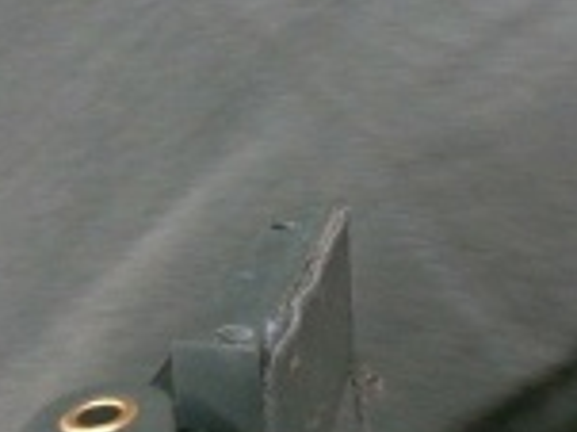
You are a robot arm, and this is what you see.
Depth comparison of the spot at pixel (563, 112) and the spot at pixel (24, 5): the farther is the spot at pixel (24, 5).
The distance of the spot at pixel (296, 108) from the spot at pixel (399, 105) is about 2.1 centimetres.
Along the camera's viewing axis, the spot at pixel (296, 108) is 16.3 centimetres out.
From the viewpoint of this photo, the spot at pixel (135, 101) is 18.4 centimetres away.
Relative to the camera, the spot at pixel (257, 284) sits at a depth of 8.4 centimetres.
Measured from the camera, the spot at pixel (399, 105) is 15.3 centimetres away.
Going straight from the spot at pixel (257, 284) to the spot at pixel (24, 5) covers 15.1 centimetres.
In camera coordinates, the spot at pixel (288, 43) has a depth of 17.2 centimetres.
